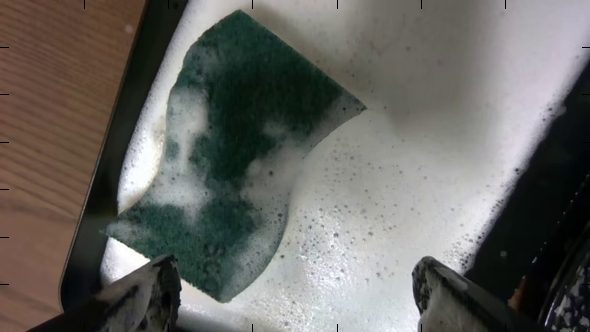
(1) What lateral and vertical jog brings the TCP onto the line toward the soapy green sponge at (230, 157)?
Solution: left 2.9 centimeters, up 1.5 centimeters
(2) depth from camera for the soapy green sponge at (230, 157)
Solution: about 13.8 centimeters
